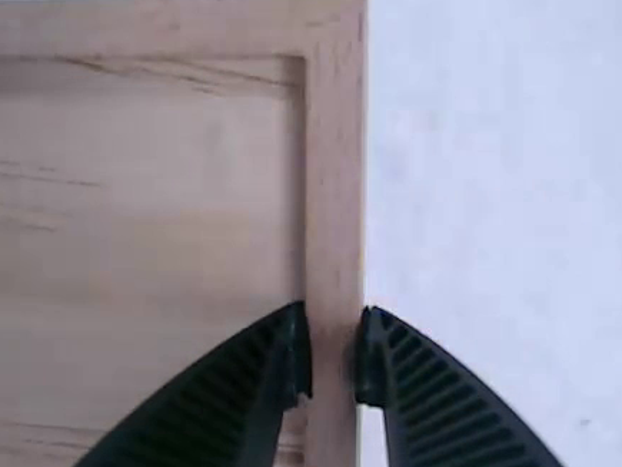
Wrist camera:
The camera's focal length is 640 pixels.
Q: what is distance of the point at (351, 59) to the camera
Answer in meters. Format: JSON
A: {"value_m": 0.121}
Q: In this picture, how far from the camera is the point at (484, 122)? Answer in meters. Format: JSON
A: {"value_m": 0.177}
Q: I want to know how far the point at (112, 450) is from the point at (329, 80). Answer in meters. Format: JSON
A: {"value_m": 0.073}
